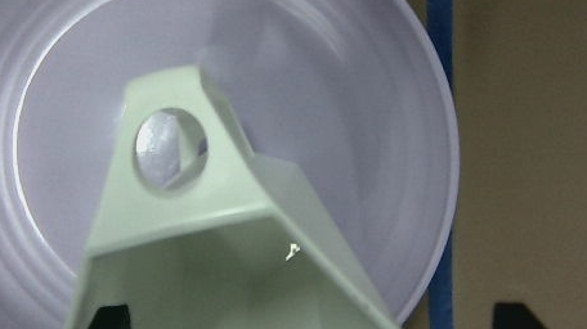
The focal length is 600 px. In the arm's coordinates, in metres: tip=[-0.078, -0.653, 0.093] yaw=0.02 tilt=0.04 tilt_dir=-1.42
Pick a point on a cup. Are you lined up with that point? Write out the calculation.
Cup: pixel (238, 301)
Going straight down, the gripper lands at: (300, 221)
Error right in the image ~ -0.024 m
Error up in the image ~ -0.028 m
Image right, in the arm's axes = (cos(yaw), sin(yaw)) = (cos(0.02), sin(0.02)) = (1.000, 0.020)
Image up, in the arm's axes = (-sin(yaw), cos(yaw)) = (-0.020, 1.000)
Move = error right * image right + error up * image up = -0.024 * (1.000, 0.020) + (-0.028) * (-0.020, 1.000) = (-0.023, -0.028) m
Target = tip + move = (-0.078, -0.653) + (-0.023, -0.028) = (-0.101, -0.681) m
Distance to move = sqrt((-0.023)**2 + (-0.028)**2) = 0.036 m
Lined up (within 0.02 m)? 0.036 >= 0.02, so no
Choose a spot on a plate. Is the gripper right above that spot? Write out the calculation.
Plate: pixel (9, 172)
Going straight down, the gripper lands at: (300, 221)
Error right in the image ~ -0.112 m
Error up in the image ~ 0.019 m
Image right, in the arm's axes = (cos(yaw), sin(yaw)) = (cos(0.02), sin(0.02)) = (1.000, 0.020)
Image up, in the arm's axes = (-sin(yaw), cos(yaw)) = (-0.020, 1.000)
Move = error right * image right + error up * image up = -0.112 * (1.000, 0.020) + 0.019 * (-0.020, 1.000) = (-0.112, 0.017) m
Target = tip + move = (-0.078, -0.653) + (-0.112, 0.017) = (-0.190, -0.636) m
Distance to move = sqrt((-0.112)**2 + 0.017**2) = 0.113 m
Lined up (within 0.02 m)? 0.113 >= 0.02, so no
